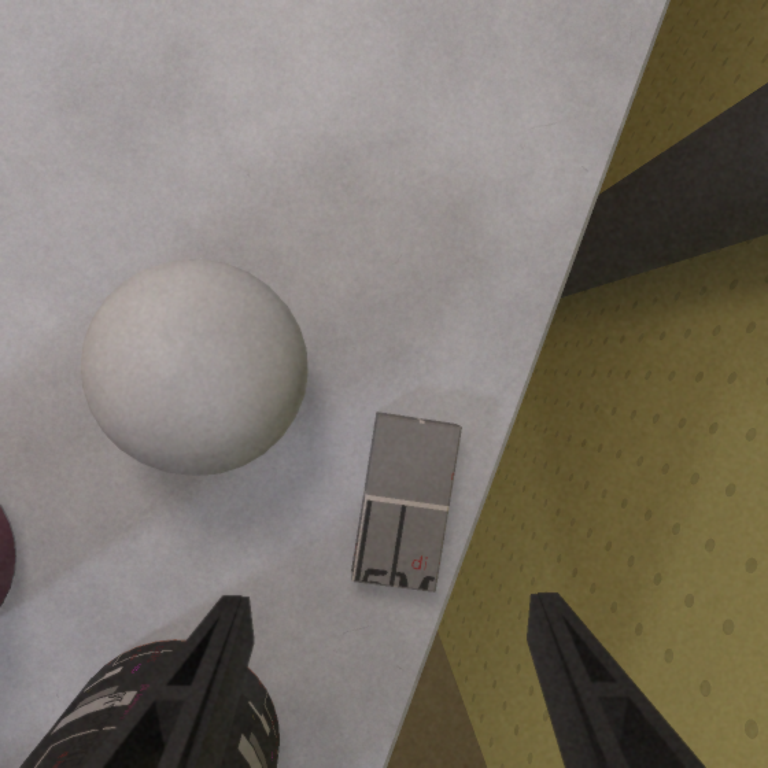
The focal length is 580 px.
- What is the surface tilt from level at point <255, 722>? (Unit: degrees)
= 90
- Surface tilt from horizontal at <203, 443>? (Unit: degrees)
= 39
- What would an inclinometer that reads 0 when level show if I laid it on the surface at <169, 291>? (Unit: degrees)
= 37
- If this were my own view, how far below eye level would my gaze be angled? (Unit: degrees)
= 85
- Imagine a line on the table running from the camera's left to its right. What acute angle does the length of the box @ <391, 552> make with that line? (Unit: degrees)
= 81
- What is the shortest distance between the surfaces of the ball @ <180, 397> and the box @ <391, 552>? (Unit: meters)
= 0.028
